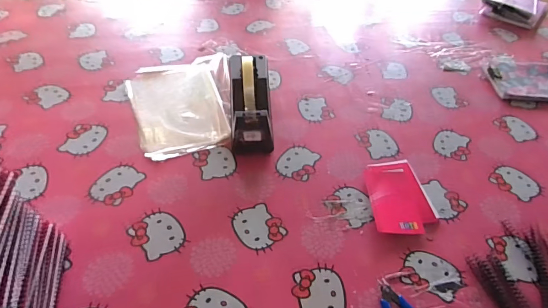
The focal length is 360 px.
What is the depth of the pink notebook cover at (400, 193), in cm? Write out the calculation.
Endpoints: (400, 160), (400, 235)
Real size ≈ 13.1 cm
Apparent size = 235 − 160 = 75 px
Distance = focal length × real size ÷ apparent size = 360 × 13.1 ÷ 75 = 62.9 cm
